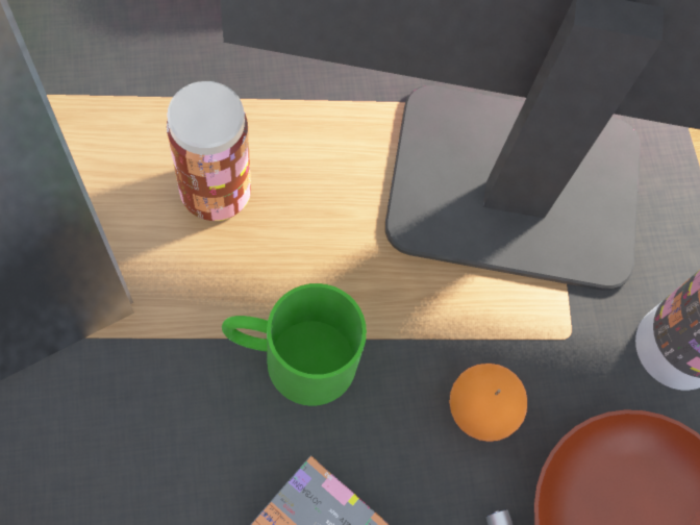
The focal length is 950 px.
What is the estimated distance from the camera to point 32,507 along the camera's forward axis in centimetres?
72.4

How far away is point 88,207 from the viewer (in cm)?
58.9

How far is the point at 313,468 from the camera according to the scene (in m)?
0.72

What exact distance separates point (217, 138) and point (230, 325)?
141 millimetres

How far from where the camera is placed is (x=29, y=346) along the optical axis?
0.73 m

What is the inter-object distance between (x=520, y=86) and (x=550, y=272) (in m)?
0.19

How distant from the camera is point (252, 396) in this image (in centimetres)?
76.8

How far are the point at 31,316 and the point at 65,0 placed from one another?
0.35 meters

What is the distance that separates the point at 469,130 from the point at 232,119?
25.1 centimetres

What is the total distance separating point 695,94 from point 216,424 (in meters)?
0.44

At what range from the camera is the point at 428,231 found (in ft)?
2.69

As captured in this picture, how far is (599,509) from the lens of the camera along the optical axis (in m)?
0.75

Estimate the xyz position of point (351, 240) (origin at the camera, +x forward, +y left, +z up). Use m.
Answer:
(0.823, -0.001, 0.019)

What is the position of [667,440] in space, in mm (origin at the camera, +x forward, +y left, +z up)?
(760, -254, -142)

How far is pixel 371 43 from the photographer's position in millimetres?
680

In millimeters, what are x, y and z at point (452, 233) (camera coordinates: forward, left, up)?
(822, -89, 25)

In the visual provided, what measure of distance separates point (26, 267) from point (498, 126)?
44.5cm

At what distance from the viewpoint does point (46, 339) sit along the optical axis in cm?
73.3
